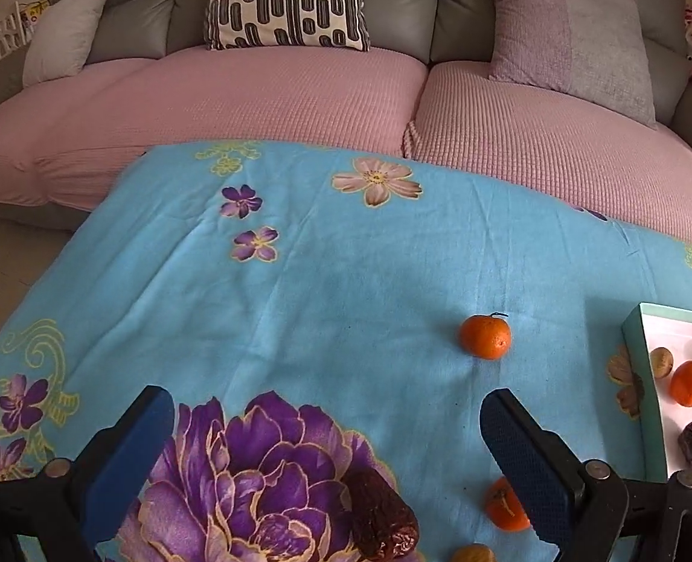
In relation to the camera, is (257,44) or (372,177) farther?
(257,44)

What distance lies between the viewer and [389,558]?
14.4 cm

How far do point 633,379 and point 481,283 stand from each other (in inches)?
6.19

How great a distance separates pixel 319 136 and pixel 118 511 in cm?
46.9

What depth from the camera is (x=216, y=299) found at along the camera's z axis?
0.265 m

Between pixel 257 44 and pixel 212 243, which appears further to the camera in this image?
pixel 257 44

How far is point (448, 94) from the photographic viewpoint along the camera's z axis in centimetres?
57.8

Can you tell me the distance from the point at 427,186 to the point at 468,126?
0.192 m

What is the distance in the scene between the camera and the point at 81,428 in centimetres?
18.5

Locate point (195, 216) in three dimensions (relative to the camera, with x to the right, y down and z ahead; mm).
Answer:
(-140, -60, 321)

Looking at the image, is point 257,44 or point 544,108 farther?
point 257,44

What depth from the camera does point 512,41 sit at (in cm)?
57.4

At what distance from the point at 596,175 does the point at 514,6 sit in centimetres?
46.0

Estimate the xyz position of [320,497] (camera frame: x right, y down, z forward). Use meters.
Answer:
(-0.012, 0.120, 0.180)

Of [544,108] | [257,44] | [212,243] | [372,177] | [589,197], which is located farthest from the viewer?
[257,44]

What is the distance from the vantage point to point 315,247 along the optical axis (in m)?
0.301

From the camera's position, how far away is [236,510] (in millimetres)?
171

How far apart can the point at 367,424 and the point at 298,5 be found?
79.3cm

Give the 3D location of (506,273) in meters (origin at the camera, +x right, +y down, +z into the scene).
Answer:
(0.135, -0.006, 0.291)

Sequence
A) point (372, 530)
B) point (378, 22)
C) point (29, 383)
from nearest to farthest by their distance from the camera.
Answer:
point (372, 530), point (29, 383), point (378, 22)

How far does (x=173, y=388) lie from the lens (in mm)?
214

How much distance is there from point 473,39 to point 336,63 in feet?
1.243

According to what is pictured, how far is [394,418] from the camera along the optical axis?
0.215m
